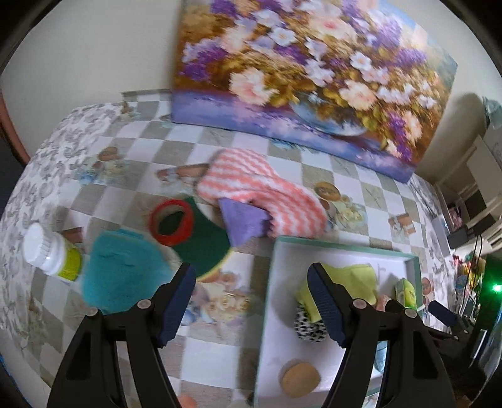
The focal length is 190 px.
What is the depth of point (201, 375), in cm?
16.8
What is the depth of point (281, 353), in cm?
19.2
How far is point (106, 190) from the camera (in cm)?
26.1
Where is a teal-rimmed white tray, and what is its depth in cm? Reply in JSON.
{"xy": [342, 246], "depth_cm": 24.9}
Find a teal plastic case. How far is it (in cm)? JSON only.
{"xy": [122, 273], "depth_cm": 13.5}
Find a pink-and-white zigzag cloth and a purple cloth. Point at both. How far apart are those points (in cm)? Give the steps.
Pink-and-white zigzag cloth: at (260, 188), depth ≈ 24.9 cm
Purple cloth: at (245, 221), depth ≈ 23.0 cm
Difference in the image plane ≈ 4.7 cm
Depth difference = 24.9 − 23.0 = 1.9 cm
Straight-line distance = √(difference in the image plane² + depth difference²) = √(4.7² + 1.9²) = 5.1 cm
